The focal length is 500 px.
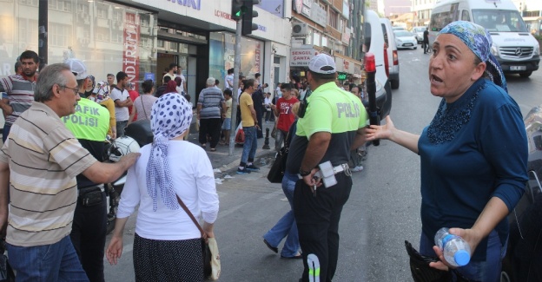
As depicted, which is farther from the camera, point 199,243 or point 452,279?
point 199,243

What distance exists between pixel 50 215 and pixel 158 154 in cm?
71

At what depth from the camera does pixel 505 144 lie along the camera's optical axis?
6.86 feet

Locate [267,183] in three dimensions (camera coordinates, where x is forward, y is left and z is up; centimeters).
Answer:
(930, 7, -80)

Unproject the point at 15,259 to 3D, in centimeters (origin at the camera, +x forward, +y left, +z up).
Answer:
(280, 145, -67)

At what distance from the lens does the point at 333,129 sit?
3.85m

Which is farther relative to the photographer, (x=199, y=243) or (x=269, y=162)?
(x=269, y=162)

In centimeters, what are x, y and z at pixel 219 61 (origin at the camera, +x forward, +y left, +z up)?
(1970, 205, 318)

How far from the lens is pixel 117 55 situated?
13.1 metres

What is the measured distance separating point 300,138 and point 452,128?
1.77 meters

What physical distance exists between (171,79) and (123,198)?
9825mm

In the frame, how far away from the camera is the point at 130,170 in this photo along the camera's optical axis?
2996 millimetres

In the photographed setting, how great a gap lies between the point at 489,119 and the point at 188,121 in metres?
1.66

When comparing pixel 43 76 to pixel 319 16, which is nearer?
pixel 43 76

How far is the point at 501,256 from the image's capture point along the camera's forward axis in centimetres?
239

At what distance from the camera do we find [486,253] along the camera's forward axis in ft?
7.48

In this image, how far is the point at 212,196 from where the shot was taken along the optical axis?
2934mm

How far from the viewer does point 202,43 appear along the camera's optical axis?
18.9 meters

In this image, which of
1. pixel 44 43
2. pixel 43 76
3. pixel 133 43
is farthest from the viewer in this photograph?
pixel 133 43

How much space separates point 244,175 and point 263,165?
4.64 feet

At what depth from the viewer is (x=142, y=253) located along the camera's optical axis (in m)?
2.91

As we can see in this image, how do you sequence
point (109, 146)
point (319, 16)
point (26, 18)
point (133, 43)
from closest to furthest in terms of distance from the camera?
1. point (109, 146)
2. point (26, 18)
3. point (133, 43)
4. point (319, 16)

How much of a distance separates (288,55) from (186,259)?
24417 millimetres
